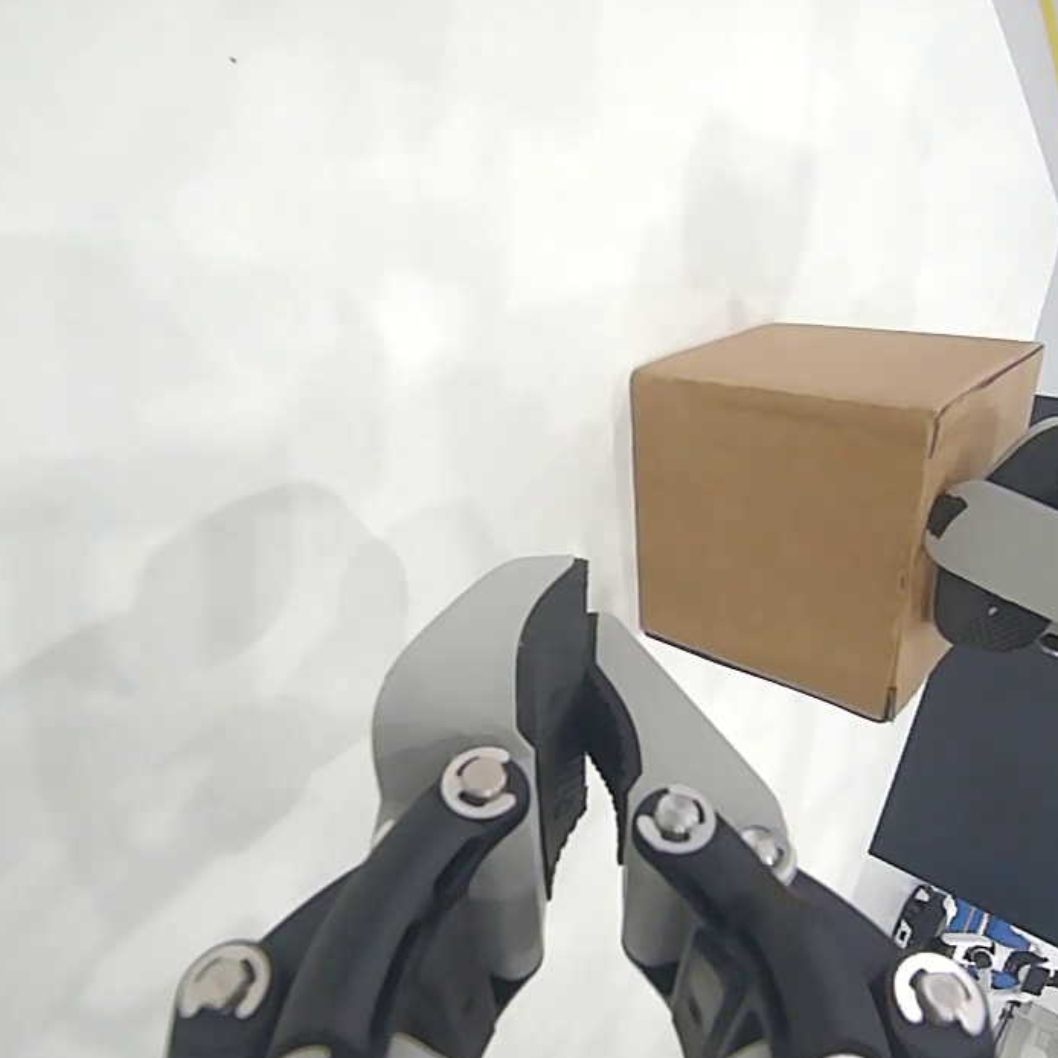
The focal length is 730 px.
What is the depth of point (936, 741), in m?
1.108
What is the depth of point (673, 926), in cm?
8.1
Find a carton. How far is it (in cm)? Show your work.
Location: (773, 529)
Opposite edges: (629, 411), (924, 521)
Size in the image = sqrt((924 - 629)^2 + (521 - 411)^2) = 315 px
Physical size ≈ 8.0 cm
Depth = focal length * physical size / size in the image = 730 * 8.0 / 315 = 18.5 cm
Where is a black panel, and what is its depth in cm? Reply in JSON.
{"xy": [1032, 788], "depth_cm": 102.6}
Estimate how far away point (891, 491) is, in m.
0.161
